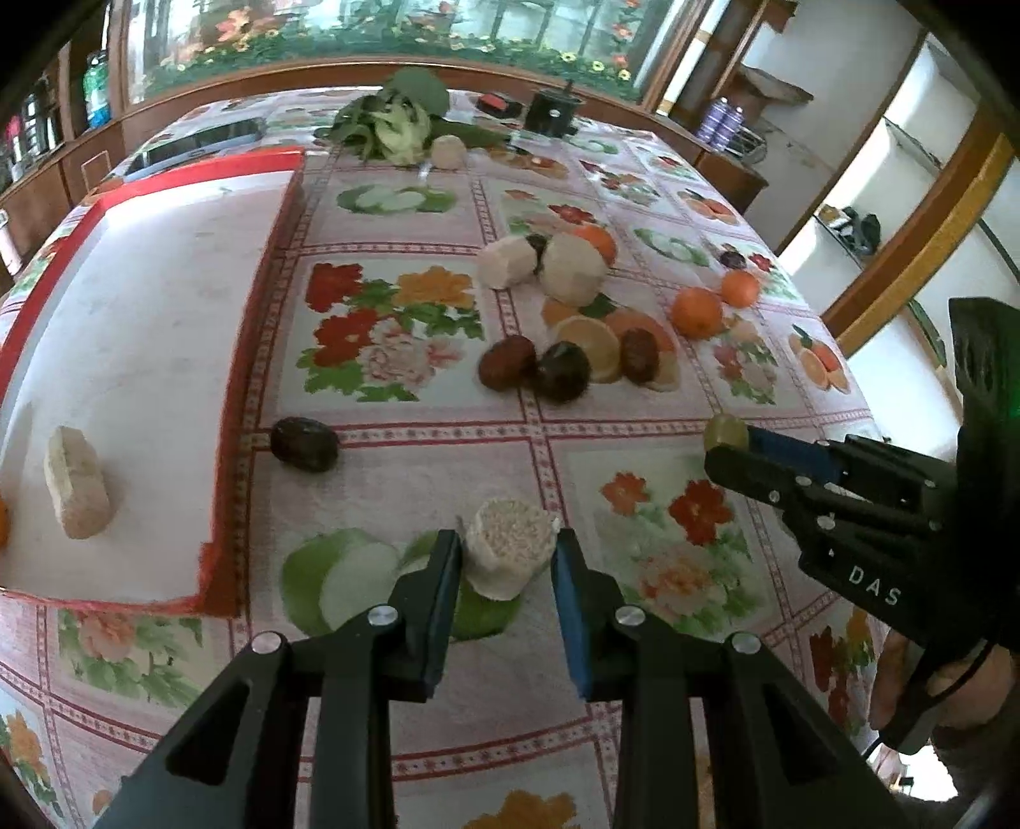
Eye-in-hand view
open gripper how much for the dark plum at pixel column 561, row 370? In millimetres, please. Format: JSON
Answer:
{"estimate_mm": 26}
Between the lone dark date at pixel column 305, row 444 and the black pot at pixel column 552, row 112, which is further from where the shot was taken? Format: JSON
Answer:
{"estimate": "black pot"}
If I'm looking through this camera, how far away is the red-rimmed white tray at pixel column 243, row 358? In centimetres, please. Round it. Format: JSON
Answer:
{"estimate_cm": 12}
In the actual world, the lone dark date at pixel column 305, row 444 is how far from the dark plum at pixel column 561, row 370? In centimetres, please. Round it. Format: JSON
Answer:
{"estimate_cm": 11}
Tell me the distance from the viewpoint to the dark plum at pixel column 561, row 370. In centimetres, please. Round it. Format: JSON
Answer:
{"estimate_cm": 16}
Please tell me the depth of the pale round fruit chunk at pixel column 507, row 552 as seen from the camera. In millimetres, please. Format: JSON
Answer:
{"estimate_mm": 105}
